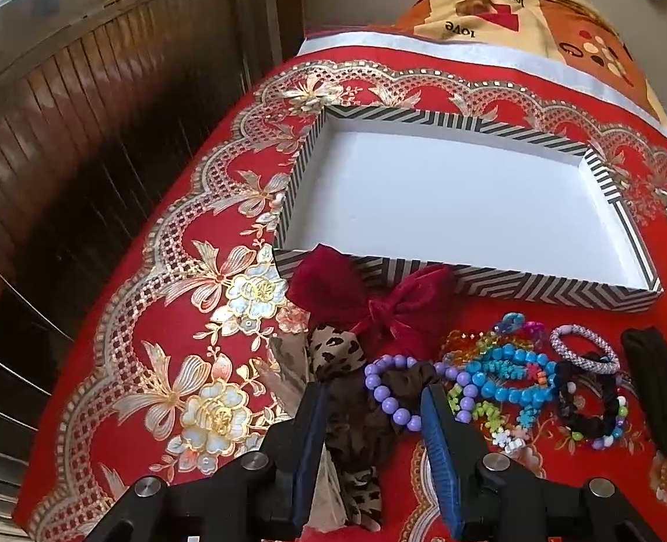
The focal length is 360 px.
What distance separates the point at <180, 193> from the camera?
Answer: Around 36.1 cm.
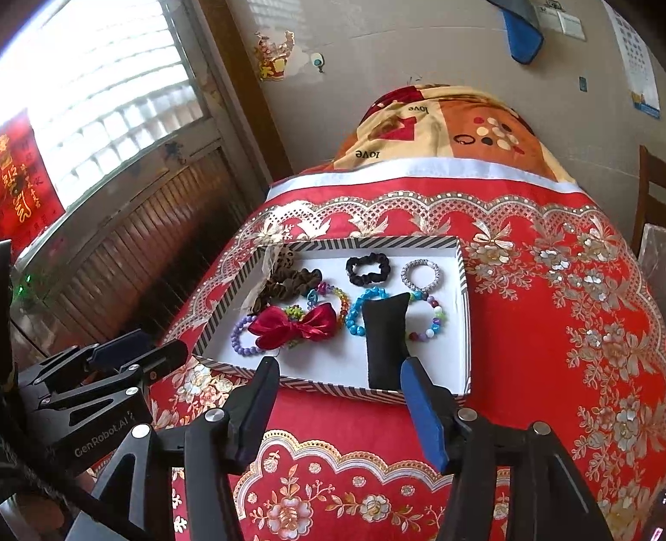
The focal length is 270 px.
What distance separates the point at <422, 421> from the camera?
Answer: Around 8.1 cm.
